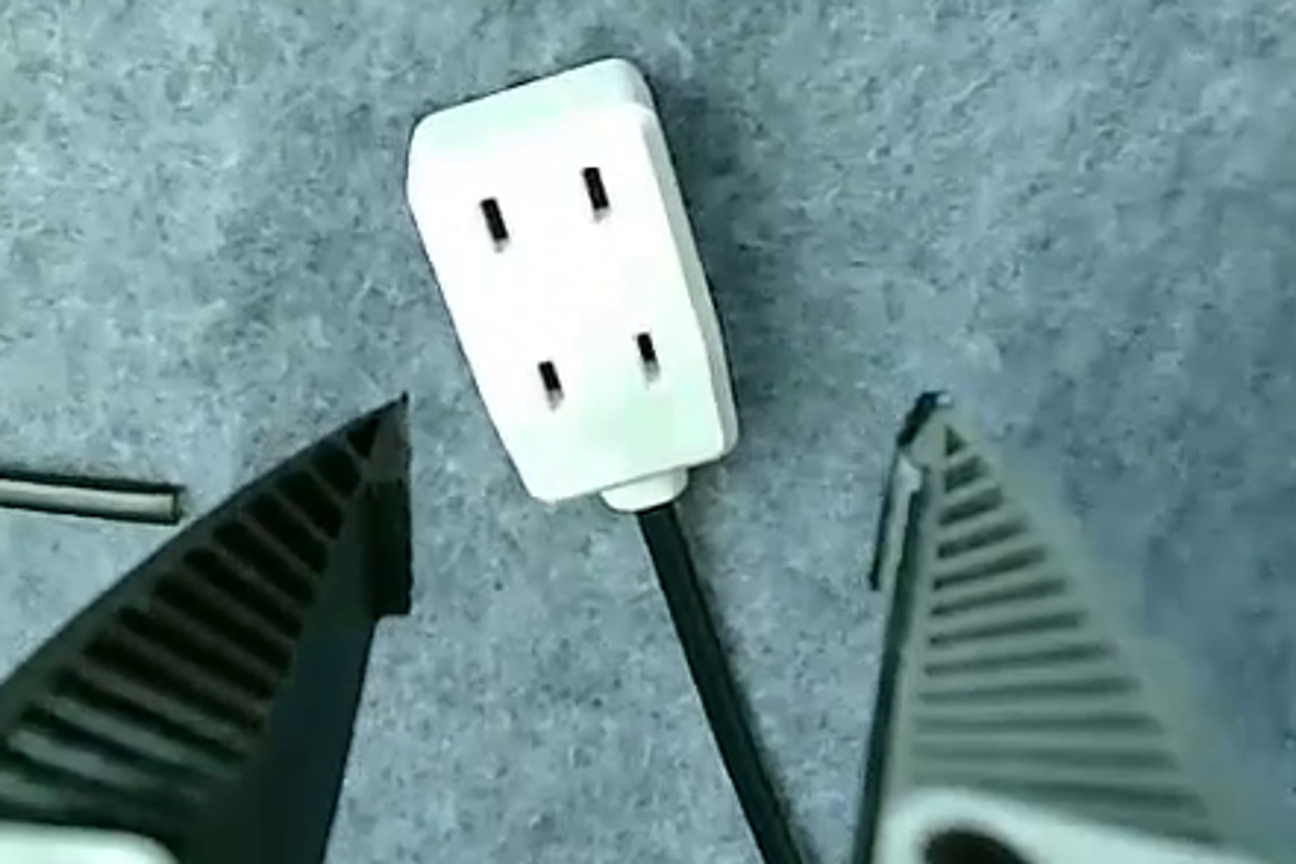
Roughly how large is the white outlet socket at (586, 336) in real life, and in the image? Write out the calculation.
Physical span ≈ 5.7 cm
Edge pixels: (511, 90), (640, 509)
Span in the image = √((640 − 511)² + (509 − 90)²) = 438 px
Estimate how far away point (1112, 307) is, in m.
0.168
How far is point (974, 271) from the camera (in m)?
0.168
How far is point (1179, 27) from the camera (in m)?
0.156
